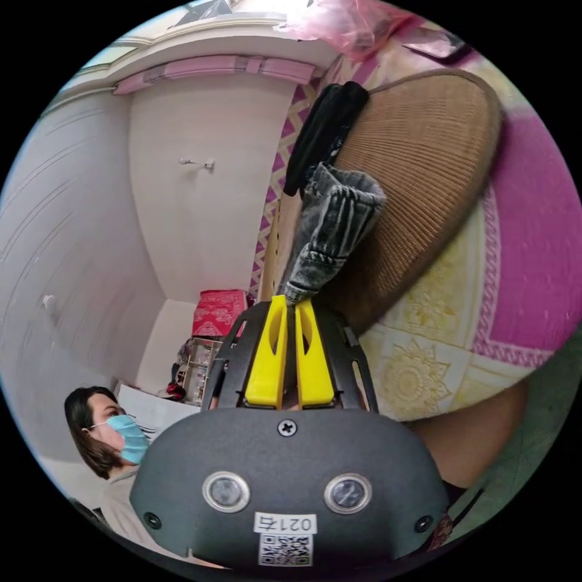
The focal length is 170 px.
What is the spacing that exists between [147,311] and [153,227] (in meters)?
2.53

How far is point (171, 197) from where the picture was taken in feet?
8.44

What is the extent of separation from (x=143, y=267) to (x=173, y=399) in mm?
3458

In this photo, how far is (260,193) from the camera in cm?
281.8

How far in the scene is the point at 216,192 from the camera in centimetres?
270.1

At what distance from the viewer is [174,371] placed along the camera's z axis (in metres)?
3.87

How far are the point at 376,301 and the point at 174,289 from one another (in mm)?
5956

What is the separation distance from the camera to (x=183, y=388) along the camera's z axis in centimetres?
359.5

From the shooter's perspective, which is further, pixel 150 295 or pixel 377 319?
pixel 150 295

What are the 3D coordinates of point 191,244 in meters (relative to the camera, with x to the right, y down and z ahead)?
(-2.373, -1.272, 3.571)

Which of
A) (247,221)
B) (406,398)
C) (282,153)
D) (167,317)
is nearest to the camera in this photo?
(406,398)

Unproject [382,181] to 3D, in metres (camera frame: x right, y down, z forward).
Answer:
(0.256, -0.327, 0.381)

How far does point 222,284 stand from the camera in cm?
480.8

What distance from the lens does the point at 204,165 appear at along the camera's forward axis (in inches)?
88.15

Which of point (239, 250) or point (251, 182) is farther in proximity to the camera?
point (239, 250)

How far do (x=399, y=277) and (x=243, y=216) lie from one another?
3494 mm

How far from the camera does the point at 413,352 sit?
0.920 ft

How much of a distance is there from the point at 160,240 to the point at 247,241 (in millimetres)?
2212

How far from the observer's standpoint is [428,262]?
26.9 cm

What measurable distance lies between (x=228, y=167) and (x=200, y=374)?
5.06 metres

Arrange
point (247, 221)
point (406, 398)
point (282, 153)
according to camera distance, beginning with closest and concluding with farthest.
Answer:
point (406, 398)
point (282, 153)
point (247, 221)

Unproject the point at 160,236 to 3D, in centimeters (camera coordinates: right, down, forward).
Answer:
(-311.3, -144.6, 324.2)

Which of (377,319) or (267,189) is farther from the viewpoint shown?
(267,189)
